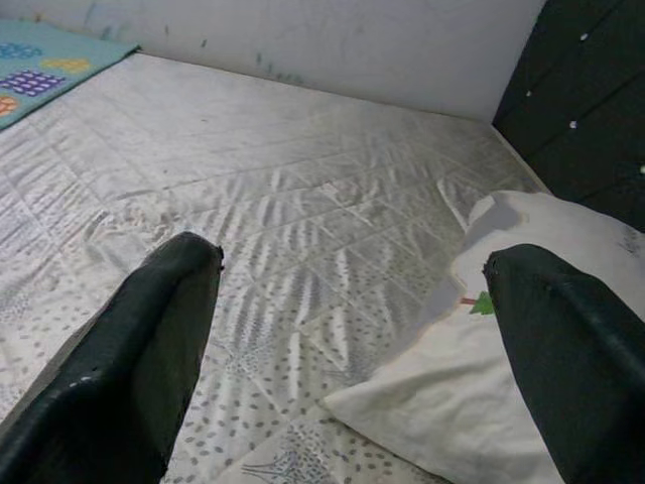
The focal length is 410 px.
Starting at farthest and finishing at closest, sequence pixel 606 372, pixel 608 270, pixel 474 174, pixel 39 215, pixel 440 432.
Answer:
pixel 474 174 → pixel 39 215 → pixel 608 270 → pixel 440 432 → pixel 606 372

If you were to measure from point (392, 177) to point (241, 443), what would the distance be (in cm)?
67.1

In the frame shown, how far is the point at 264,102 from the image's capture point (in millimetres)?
1159

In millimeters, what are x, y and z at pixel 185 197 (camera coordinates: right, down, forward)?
(-238, -72, 722)

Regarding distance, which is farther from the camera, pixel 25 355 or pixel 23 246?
pixel 23 246

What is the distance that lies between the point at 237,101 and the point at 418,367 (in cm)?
93.4

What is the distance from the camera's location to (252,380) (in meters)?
0.463

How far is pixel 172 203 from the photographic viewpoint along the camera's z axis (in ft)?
2.302

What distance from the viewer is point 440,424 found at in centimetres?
38.0

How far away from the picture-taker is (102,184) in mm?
706

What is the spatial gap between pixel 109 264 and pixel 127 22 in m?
1.048

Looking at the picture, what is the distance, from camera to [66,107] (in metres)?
0.903

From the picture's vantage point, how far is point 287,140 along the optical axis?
981 millimetres

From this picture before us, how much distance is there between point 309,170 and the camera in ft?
2.898

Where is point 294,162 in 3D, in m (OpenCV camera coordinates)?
(-0.059, -0.165, 0.899)

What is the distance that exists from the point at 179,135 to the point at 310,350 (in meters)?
0.611

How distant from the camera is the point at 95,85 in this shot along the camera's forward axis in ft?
3.358

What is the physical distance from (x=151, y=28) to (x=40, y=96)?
50.4cm

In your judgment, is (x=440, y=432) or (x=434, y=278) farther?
(x=434, y=278)

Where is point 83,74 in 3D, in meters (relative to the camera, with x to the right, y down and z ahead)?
(-0.611, -0.421, 1.053)

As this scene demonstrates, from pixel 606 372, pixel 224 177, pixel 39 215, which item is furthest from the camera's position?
pixel 224 177

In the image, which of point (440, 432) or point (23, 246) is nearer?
point (440, 432)

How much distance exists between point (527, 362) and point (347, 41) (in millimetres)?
1350
